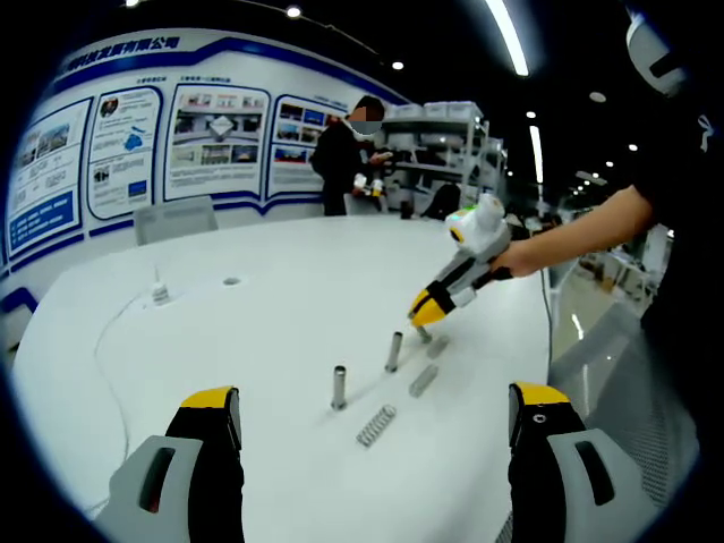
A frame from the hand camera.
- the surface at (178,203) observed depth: 80.7cm
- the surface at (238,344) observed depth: 30.5cm
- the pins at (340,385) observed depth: 21.6cm
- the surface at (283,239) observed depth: 83.4cm
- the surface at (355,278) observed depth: 56.8cm
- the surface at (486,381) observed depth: 27.5cm
